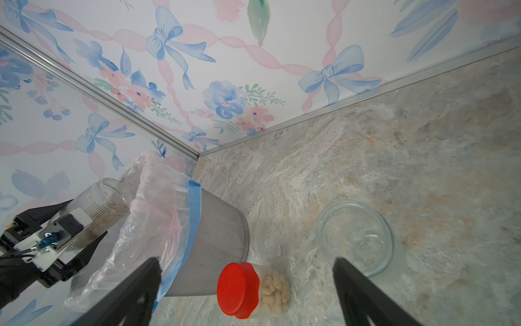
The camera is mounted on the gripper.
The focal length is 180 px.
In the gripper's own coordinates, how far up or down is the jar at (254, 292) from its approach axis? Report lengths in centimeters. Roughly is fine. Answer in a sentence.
The up/down move of the end effector in its own frame that lines it up with the jar at (254, 292) is 20 centimeters down.

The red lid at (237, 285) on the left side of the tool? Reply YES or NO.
YES

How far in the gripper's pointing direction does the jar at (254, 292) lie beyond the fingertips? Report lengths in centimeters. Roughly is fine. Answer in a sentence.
The forward offset of the jar at (254, 292) from the gripper's fingertips along the gripper's pointing direction is 10 centimeters.

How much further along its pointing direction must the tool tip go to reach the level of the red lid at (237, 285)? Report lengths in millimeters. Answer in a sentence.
The approach depth from the fingertips to the red lid at (237, 285) is about 108 millimeters.

